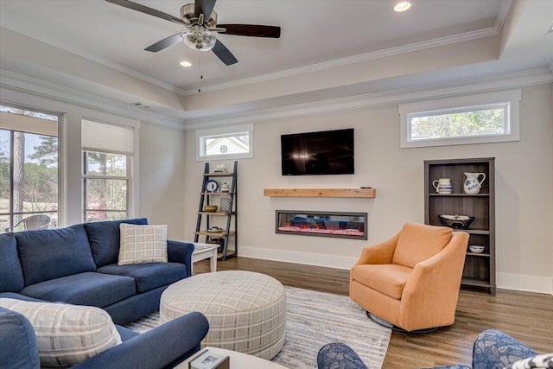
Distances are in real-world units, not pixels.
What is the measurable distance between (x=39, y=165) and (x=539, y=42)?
229 inches

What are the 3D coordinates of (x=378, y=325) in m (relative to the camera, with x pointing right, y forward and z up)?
(0.94, 2.69, -1.29)

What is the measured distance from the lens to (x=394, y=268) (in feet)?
9.70

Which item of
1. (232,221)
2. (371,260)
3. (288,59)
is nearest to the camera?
(371,260)

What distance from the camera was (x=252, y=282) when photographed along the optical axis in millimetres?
2449

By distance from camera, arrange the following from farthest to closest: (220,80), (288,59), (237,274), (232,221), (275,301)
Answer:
(232,221)
(220,80)
(288,59)
(237,274)
(275,301)

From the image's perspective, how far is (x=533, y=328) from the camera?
264cm

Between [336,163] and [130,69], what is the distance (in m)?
3.39

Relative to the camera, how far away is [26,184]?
3.70 metres

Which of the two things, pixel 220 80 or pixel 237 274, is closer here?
pixel 237 274

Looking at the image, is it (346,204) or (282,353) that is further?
(346,204)

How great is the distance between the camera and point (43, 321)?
40.1 inches

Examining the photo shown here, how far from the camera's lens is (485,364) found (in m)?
1.24

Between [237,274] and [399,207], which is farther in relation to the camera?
[399,207]

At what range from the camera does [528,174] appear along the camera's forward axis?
3672 mm

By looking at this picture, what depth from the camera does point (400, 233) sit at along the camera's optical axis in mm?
3316

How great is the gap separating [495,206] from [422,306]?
2114 millimetres

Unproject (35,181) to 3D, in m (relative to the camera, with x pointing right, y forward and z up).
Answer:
(-3.11, 3.79, 0.03)

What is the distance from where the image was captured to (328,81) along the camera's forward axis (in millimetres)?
4066

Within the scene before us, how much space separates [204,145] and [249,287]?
4.26m

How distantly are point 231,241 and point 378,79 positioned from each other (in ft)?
12.4

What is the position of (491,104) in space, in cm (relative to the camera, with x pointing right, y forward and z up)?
(282, 385, 105)

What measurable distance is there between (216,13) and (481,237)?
4175 millimetres
